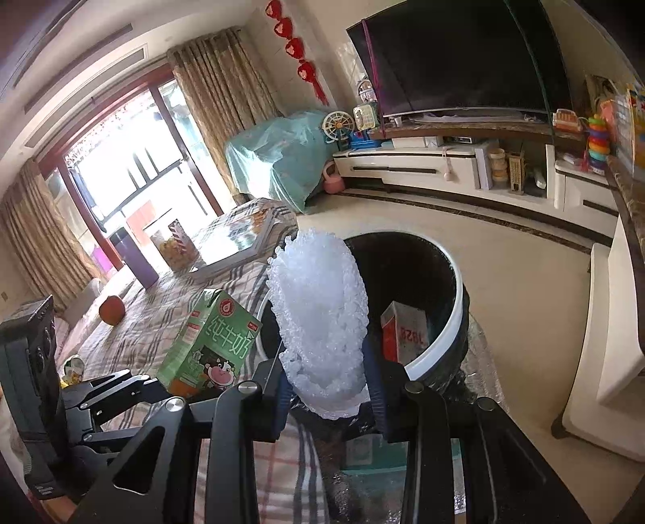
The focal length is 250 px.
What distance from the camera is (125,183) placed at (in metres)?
2.692

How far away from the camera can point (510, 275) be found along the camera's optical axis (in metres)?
0.732

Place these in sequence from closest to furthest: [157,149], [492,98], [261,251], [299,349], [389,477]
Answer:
[299,349] → [389,477] → [261,251] → [492,98] → [157,149]

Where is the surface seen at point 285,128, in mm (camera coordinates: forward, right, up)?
(1857, -365, 1285)

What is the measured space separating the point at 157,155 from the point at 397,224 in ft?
12.488

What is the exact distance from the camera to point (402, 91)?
113.1cm

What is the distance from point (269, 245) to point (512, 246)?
959 mm

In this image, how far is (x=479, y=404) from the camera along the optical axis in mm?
63

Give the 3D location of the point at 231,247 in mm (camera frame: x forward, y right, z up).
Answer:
(448, -185, 56)

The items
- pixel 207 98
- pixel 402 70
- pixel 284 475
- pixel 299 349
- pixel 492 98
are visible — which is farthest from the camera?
pixel 207 98

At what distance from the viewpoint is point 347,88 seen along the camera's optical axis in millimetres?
1610

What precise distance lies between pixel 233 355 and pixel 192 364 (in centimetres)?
3.5

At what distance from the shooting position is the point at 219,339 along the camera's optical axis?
0.160 m

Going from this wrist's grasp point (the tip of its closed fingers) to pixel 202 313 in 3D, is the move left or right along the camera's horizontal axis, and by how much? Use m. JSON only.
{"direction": "left", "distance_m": 0.092}

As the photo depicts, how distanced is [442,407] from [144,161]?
4377 millimetres

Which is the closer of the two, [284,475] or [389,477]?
[284,475]

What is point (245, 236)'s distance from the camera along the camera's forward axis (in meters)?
0.459

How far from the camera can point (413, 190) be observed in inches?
56.61

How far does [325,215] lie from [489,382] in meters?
1.518

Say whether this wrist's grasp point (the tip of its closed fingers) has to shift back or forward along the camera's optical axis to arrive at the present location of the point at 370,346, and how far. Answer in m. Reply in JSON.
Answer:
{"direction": "back", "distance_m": 0.030}

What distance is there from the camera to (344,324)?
0.318ft

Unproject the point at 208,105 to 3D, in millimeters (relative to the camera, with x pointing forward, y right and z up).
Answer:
(1891, -1230, 1769)

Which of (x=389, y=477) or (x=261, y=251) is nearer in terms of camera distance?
(x=389, y=477)

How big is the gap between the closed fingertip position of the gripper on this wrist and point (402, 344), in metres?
0.136

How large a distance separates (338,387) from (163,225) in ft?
2.010

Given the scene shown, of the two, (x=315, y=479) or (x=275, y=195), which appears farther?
(x=275, y=195)

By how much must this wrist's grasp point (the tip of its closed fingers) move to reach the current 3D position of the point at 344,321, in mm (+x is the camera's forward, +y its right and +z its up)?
(-32, 6, 19)
